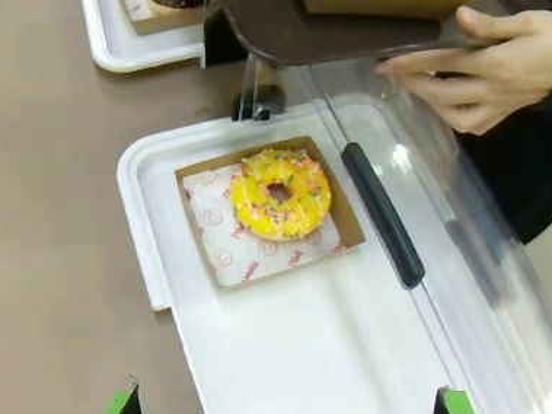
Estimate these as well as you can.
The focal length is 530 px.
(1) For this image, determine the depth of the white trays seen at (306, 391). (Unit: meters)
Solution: 0.426 m
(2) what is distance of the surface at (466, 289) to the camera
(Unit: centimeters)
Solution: 29.6 cm
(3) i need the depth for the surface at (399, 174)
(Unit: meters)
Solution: 0.337 m
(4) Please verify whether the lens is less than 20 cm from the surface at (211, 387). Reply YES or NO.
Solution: NO
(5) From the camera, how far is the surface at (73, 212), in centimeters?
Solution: 49.9 cm
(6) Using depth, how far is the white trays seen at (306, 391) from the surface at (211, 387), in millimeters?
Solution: 80 mm
